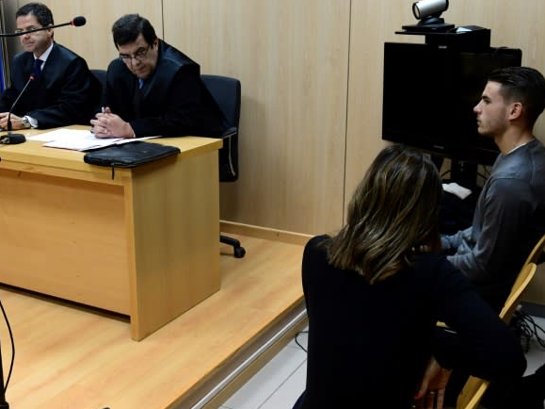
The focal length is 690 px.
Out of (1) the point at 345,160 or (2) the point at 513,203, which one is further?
(1) the point at 345,160

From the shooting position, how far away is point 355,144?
377 cm

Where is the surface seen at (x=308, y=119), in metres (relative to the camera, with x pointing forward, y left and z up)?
(3.86, -0.20, 0.48)

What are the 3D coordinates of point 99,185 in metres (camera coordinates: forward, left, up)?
(2.73, 0.69, 0.08)

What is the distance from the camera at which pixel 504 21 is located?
3246mm

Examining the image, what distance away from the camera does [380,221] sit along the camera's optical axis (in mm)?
1564

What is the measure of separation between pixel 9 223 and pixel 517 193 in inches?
83.8

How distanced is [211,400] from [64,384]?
543mm

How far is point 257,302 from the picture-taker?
3.18 metres

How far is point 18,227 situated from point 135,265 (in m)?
0.72

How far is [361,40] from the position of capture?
3602mm

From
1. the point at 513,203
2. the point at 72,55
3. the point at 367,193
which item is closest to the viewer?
the point at 367,193

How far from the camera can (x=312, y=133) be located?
3.87 m

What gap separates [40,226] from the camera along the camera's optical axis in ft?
9.69

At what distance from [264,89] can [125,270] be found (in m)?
1.59

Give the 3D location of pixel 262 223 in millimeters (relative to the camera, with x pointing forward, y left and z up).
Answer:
(4167, 63, -117)

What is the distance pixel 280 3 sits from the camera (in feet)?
12.4

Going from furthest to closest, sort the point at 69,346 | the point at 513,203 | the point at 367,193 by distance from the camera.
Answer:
the point at 69,346 → the point at 513,203 → the point at 367,193

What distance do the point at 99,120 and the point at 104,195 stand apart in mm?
431

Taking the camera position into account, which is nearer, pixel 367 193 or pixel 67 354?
pixel 367 193

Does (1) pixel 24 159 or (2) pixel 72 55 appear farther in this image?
(2) pixel 72 55

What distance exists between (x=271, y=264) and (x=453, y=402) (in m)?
1.43

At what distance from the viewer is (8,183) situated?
9.80ft
